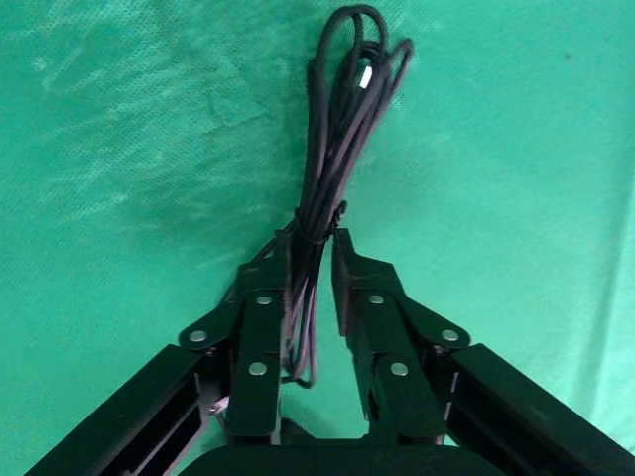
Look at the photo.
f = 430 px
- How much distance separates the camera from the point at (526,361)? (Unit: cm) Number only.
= 22.4
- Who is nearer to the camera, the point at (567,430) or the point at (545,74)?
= point at (567,430)
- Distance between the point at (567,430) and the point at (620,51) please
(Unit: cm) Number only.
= 17.4
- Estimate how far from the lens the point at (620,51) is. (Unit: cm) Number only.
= 18.6
